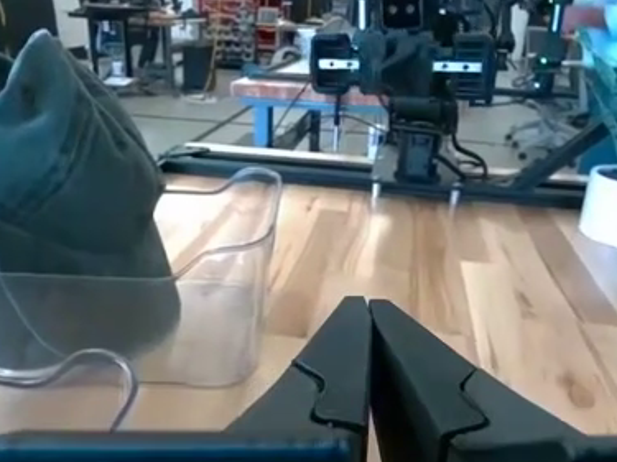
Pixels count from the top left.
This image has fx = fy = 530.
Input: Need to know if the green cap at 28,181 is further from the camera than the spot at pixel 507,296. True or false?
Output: false
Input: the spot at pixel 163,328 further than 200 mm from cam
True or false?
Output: true
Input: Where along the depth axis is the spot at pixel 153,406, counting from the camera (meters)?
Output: approx. 0.331 m
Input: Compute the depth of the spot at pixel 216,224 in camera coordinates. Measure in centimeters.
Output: approx. 58.4 cm
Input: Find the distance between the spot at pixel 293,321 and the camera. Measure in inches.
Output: approx. 16.4 in
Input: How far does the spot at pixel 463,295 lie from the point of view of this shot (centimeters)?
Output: approx. 46.1 cm
